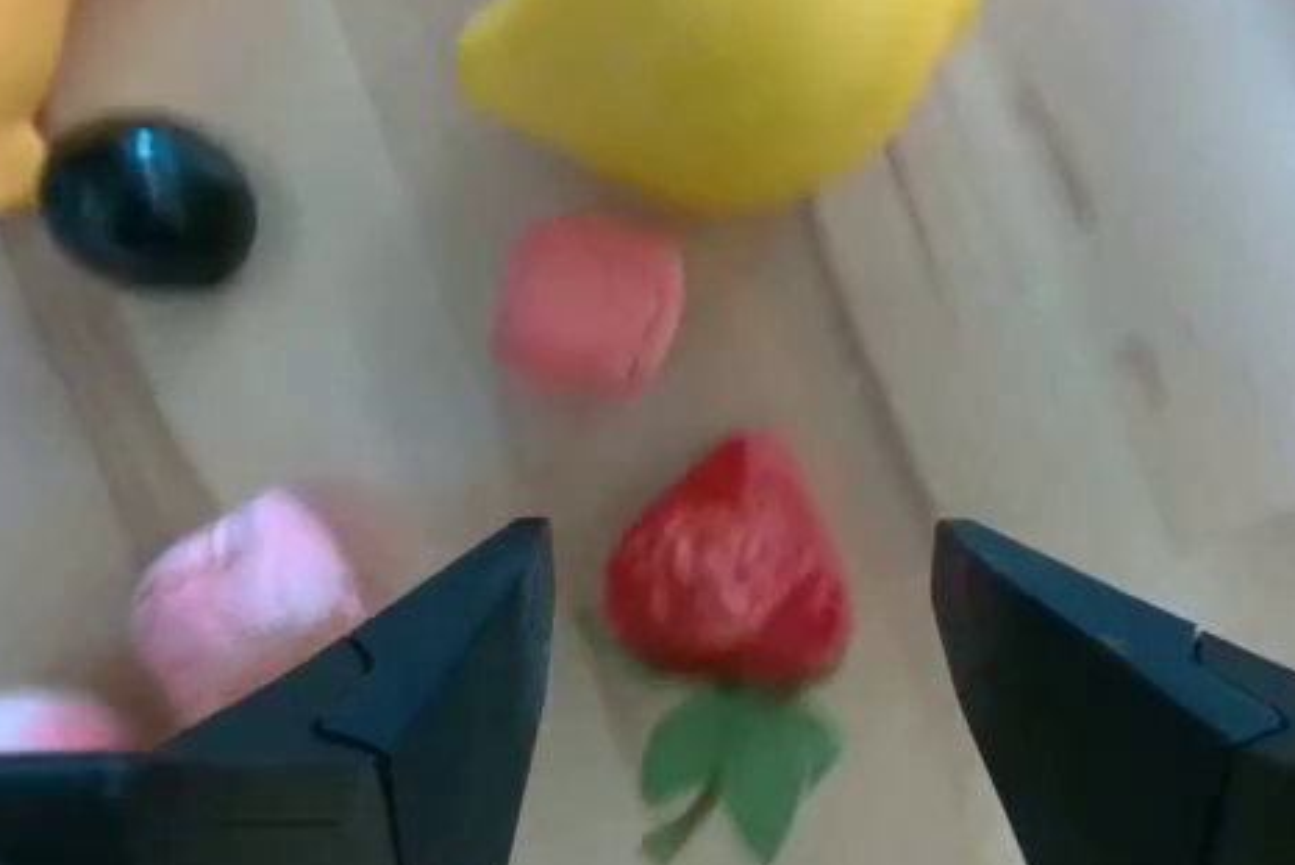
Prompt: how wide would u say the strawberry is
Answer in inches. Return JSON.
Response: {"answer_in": 1.2}

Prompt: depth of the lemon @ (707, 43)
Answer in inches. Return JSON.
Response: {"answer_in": 3.9}

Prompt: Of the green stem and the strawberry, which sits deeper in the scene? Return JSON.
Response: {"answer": "green stem"}

